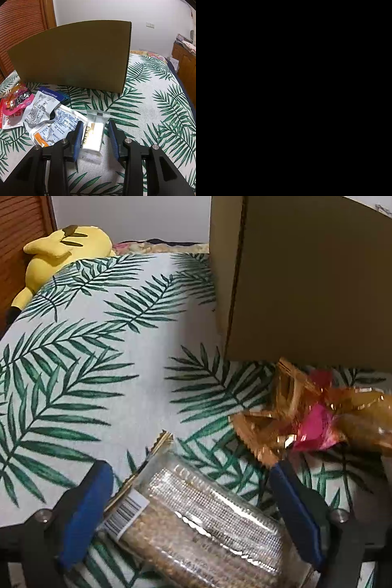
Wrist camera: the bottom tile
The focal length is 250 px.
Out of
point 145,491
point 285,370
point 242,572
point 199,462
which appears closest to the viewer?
point 242,572

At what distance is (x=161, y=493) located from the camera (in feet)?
0.334

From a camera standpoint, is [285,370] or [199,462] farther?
[285,370]

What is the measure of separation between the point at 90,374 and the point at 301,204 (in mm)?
164

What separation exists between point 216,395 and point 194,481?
6.3 cm

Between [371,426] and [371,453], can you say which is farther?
[371,453]

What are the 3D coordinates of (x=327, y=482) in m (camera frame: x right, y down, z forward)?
(0.074, 0.050, 0.120)

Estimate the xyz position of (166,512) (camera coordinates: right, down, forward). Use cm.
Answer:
(-1.2, 5.0, 9.5)

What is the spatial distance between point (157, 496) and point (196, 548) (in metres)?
0.028

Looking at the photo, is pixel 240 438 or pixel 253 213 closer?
pixel 253 213

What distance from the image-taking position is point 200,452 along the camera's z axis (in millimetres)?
131

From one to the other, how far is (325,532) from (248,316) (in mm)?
122

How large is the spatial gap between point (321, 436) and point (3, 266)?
86.3 centimetres

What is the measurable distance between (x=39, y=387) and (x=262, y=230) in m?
0.170

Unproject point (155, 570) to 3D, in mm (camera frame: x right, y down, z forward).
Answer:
(-17, 73, 84)

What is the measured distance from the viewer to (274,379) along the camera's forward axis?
0.508ft

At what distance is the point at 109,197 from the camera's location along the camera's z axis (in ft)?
4.431

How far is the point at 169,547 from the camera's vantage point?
0.282 feet

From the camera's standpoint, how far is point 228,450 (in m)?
0.132

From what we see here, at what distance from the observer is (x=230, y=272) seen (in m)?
0.136

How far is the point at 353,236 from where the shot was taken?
0.307ft

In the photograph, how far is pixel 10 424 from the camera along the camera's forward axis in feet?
0.437

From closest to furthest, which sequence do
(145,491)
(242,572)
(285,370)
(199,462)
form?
1. (242,572)
2. (145,491)
3. (199,462)
4. (285,370)
